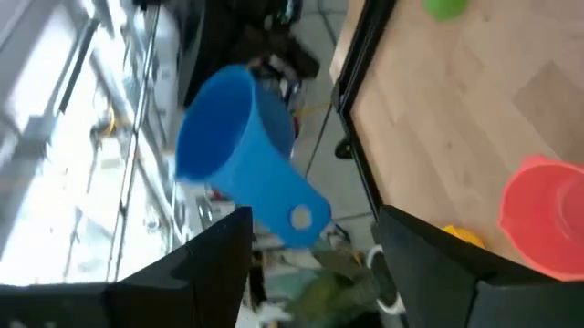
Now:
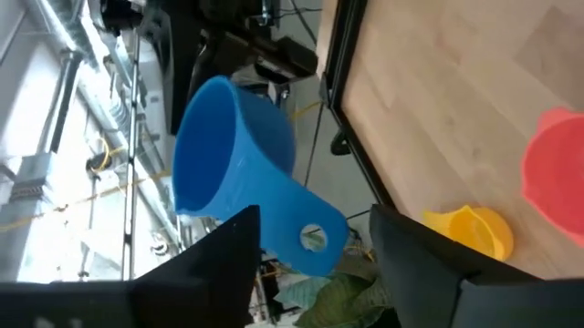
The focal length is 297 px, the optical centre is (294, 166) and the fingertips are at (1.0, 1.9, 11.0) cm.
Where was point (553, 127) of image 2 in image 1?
[531, 169]
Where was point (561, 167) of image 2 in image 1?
[535, 205]
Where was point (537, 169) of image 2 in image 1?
[513, 204]
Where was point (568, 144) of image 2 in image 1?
[543, 186]
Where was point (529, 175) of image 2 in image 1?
[506, 208]
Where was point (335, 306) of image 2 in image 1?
[319, 300]
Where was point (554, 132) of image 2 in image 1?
[532, 174]
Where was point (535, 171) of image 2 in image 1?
[511, 205]
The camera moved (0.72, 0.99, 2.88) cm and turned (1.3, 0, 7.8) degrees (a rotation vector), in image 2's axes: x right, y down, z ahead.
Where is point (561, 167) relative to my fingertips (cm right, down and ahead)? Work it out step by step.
Same point in image 1: (535, 205)
Lens distortion: small
With the camera's turn undone = (535, 205) rotated by (-1.3, 0, -7.8) degrees = (539, 179)
Parallax in x = 539 - 561 = -22 px
Pixels from centre = 539 - 294 = 245 px
Depth = (focal length · move right - pixels from centre · move ahead) / parallax = (297 · 0.72 - 245 · 2.88) / (-22) = (213.84 - 705.6) / (-22) = -491.76 / (-22) = 22.4 cm
Right of the camera ≈ 20.5 cm
Down from the camera ≈ 0.0 cm
From the fingertips = (right, down, depth) - fingertips = (20.5, 0.0, 22.4) - (1.0, 1.9, 11.0) = (19.5, -1.9, 11.4) cm
Is that point where the fingertips would close? no
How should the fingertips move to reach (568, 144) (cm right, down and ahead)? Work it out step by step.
Same point in image 1: (543, 186)
Lens distortion: small
With the camera's turn undone = (543, 186) rotated by (-1.3, 0, -7.8) degrees = (544, 159)
Parallax in x = 544 - 568 = -24 px
Pixels from centre = 544 - 294 = 250 px
Depth = (focal length · move right - pixels from centre · move ahead) / parallax = (297 · 0.72 - 250 · 2.88) / (-24) = (213.84 - 720) / (-24) = -506.16 / (-24) = 21.1 cm
Right of the camera ≈ 19.8 cm
Down from the camera ≈ -1.6 cm
From the fingertips = (right, down, depth) - fingertips = (19.8, -1.6, 21.1) - (1.0, 1.9, 11.0) = (18.8, -3.5, 10.1) cm
Is that point where the fingertips would close? no
